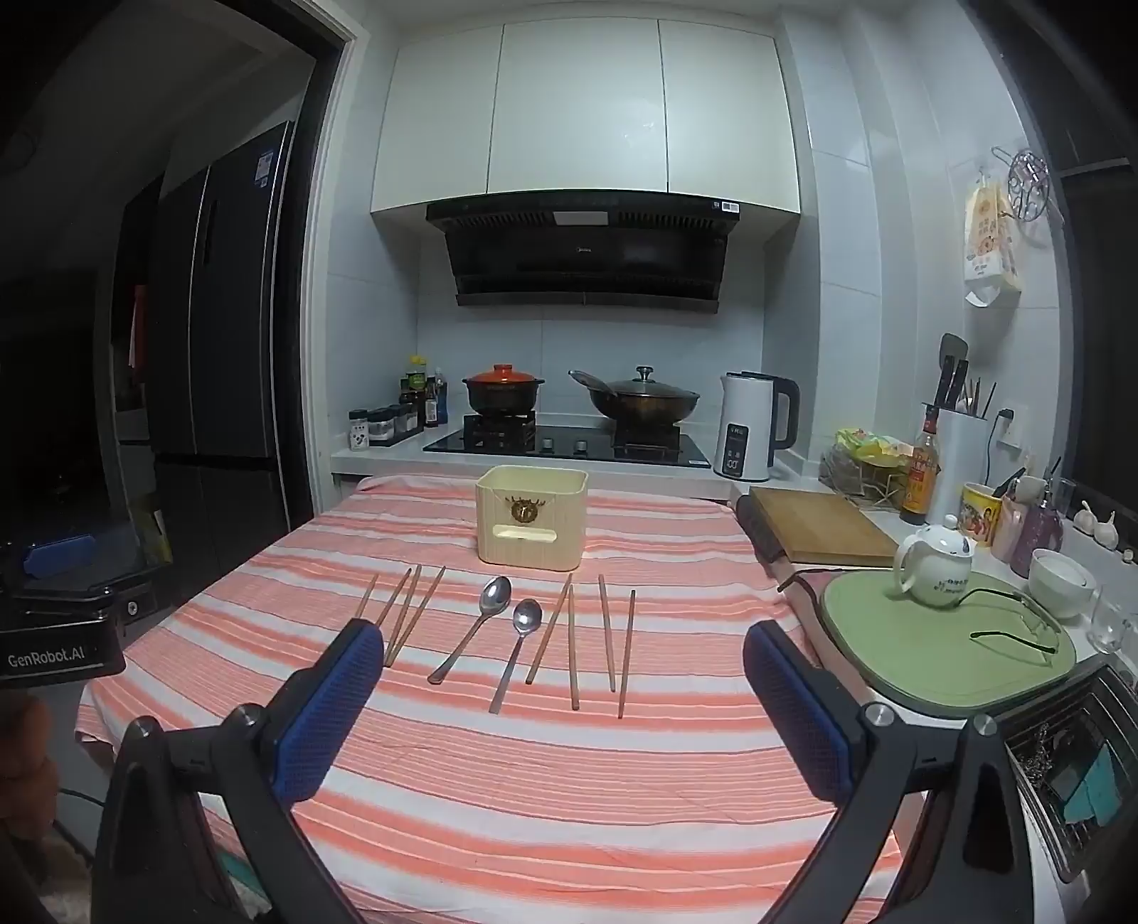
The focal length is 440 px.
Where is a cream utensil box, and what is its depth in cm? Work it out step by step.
Pixel: (531, 511)
Edges: (476, 514), (585, 521)
Size in pixels = √((585 − 476)² + (521 − 514)²) = 109 px
True size ≈ 16.6 cm
Distance = focal length × true size ÷ size in pixels = 440 × 16.6 ÷ 109 = 67.0 cm
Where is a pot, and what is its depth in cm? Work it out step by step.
Pixel: (634, 402)
Edges: (590, 396), (698, 396)
Size in pixels = 698 − 590 = 108 px
True size ≈ 30.4 cm
Distance = focal length × true size ÷ size in pixels = 440 × 30.4 ÷ 108 = 123.9 cm
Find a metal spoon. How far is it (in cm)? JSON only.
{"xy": [496, 595], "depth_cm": 56.3}
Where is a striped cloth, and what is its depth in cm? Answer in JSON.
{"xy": [677, 809], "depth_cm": 27.2}
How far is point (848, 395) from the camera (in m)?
0.937
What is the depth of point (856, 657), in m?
0.334
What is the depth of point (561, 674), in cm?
44.4
